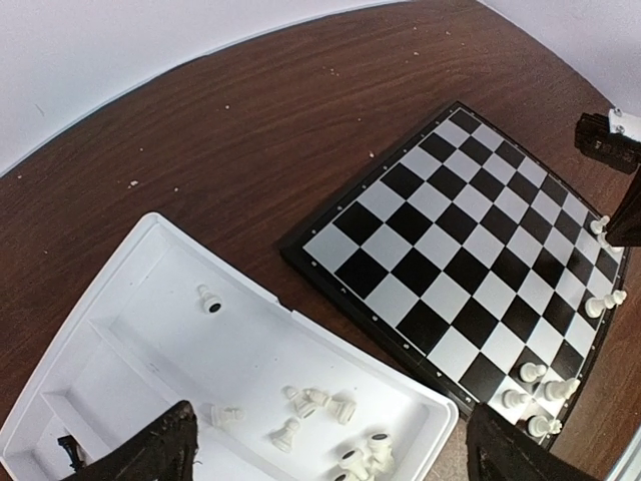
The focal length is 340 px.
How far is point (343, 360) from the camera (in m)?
0.245
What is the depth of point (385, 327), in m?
0.246
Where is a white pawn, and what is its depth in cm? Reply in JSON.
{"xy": [531, 371], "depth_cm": 22.3}
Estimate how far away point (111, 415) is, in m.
0.214
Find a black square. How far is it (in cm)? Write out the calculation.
Location: (362, 273)
Endpoints: (348, 260), (376, 286)
Size in the image = √((376 − 348)² + (286 − 260)²) = 38 px
True size ≈ 3.0 cm
Distance = focal length × true size / size in the image = 340 × 3.0 / 38 = 26.8 cm
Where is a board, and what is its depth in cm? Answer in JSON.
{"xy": [457, 250], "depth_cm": 27.4}
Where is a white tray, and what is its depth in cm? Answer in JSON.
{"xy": [138, 348], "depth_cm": 23.9}
